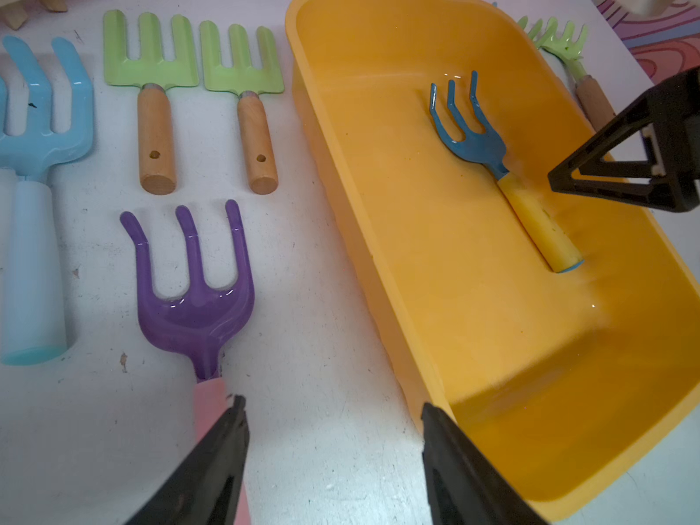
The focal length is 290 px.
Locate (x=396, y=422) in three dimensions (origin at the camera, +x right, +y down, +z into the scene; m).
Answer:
(0.031, 0.102, 0.204)

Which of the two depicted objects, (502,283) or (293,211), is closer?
(293,211)

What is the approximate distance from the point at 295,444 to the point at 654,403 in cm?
23.5

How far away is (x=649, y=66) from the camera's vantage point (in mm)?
576

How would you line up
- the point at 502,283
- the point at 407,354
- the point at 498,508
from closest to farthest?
the point at 498,508 → the point at 407,354 → the point at 502,283

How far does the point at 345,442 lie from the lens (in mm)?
190

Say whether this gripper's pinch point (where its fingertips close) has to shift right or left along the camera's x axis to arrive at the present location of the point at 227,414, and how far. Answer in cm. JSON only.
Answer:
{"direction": "left", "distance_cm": 3.0}

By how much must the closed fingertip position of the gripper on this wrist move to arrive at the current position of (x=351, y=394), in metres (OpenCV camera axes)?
(0.007, 0.035, 0.105)

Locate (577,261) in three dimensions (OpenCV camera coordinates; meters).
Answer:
(0.202, -0.001, 0.276)

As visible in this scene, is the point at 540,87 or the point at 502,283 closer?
the point at 502,283

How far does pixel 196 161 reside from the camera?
0.222m

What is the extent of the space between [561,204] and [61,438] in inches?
16.28

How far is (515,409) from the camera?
0.230m

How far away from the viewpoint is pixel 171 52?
0.815 ft

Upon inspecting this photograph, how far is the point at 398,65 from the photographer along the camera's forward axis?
0.304 m

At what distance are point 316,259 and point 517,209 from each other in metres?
0.208

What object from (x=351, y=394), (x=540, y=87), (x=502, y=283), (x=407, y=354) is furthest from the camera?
(x=540, y=87)

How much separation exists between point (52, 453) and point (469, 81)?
0.452m

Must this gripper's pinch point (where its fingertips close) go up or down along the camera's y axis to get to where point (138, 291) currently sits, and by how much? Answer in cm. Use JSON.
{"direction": "up", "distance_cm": 3.2}

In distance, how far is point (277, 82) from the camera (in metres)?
0.265

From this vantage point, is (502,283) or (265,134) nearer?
(265,134)

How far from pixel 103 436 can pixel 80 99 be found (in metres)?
0.222

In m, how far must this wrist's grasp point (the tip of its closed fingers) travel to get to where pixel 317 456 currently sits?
0.108

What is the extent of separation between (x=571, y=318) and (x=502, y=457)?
15.3 centimetres

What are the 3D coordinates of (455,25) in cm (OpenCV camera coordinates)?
(10.1, -21.6, 29.0)

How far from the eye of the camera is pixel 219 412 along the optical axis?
162 millimetres

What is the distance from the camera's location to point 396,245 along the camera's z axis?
25.1cm
